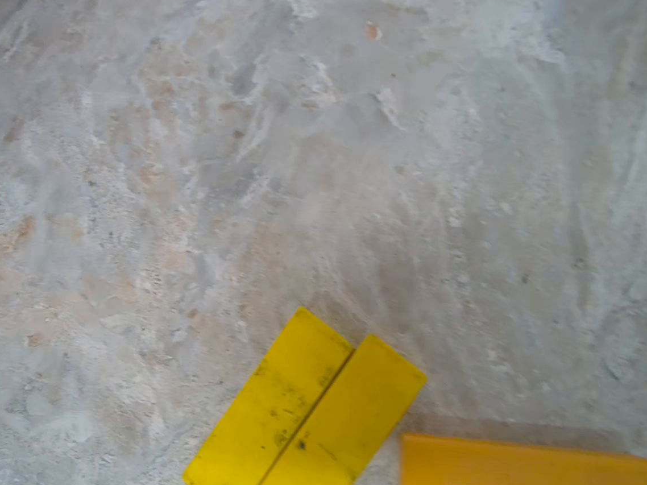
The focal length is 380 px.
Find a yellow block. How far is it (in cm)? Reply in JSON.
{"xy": [290, 380], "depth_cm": 17.0}
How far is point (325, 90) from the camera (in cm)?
20.4
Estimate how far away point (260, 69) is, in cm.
21.3
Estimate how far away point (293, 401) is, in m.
0.168
